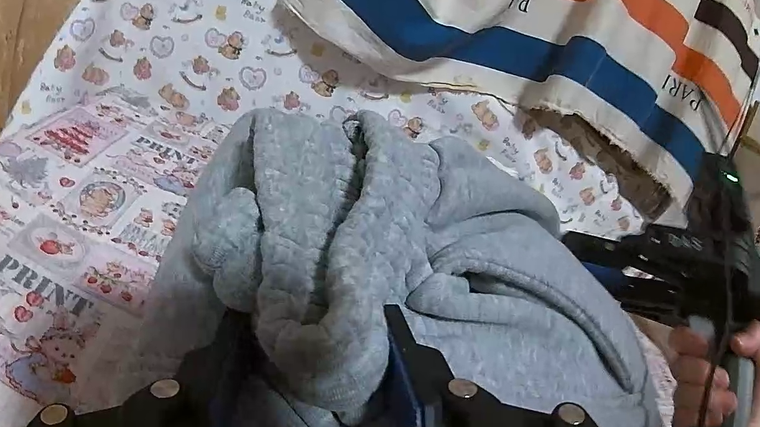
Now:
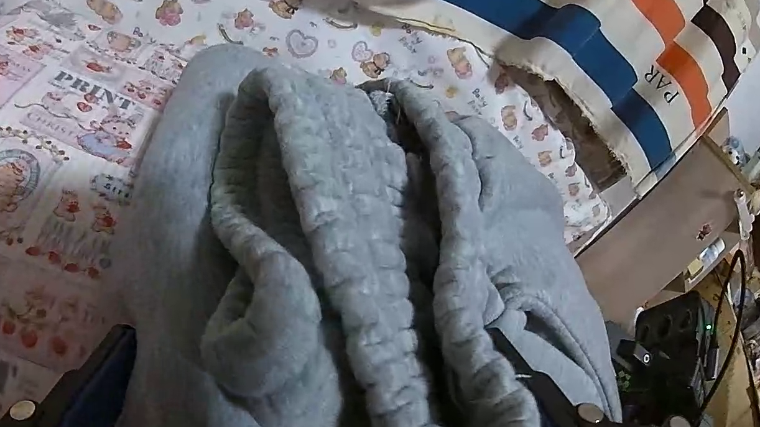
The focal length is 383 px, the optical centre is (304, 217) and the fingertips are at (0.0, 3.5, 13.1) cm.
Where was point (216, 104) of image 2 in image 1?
[240, 146]
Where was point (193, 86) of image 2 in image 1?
[231, 139]
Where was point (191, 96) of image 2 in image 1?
[229, 146]
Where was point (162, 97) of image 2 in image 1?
[216, 153]
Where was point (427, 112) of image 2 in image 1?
[372, 128]
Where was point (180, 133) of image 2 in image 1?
[221, 164]
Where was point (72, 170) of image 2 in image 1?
[149, 198]
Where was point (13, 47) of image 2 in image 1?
[102, 118]
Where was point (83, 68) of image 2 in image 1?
[158, 135]
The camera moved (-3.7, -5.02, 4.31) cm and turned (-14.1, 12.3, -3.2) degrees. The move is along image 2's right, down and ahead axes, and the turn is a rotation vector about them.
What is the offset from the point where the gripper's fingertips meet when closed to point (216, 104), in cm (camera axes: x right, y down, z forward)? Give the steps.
Same point in image 1: (240, 146)
Lens distortion: small
With the camera's turn undone = (240, 146) rotated by (14.1, -12.3, 3.2) degrees = (149, 26)
Parallax in y = 26 - 104 = -78 px
Pixels from centre = 26 - 217 = -191 px
Depth = (focal length · move down - pixels from centre · move ahead) / parallax = (383 · (-5.02) - (-191) · 4.31) / (-78) = (-1922.66 - (-823.21)) / (-78) = -1099.45 / (-78) = 14.1 cm
Right of the camera ≈ -3.4 cm
Down from the camera ≈ -4.4 cm
Offset = (right, down, depth) - fingertips = (-3.4, -4.4, 14.1) - (0.0, 3.5, 13.1) = (-3.4, -7.9, 1.0) cm
Between the fingers? no
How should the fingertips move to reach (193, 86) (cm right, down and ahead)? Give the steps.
Same point in image 1: (231, 139)
Lens distortion: too large to triangulate
Depth by eye ≈ 15.6 cm
Right of the camera ≈ -4.9 cm
Down from the camera ≈ -5.8 cm
Offset = (right, down, depth) - fingertips = (-4.9, -5.8, 15.6) - (0.0, 3.5, 13.1) = (-4.9, -9.3, 2.5) cm
Between the fingers? no
